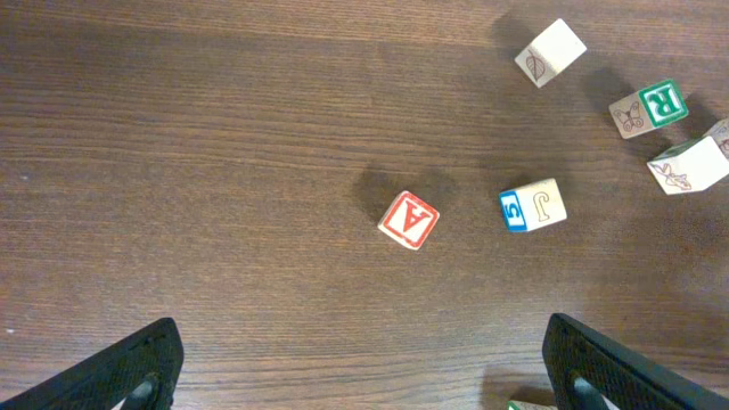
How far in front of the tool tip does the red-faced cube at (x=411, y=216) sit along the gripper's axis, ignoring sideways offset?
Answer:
About 151 millimetres.
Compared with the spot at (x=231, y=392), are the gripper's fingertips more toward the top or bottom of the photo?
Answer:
The gripper's fingertips are closer to the top edge than the spot at (x=231, y=392).
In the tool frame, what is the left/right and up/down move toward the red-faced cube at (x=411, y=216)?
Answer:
Shift 32 millimetres right and 44 millimetres down.
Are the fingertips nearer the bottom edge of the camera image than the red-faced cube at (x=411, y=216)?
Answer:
Yes.
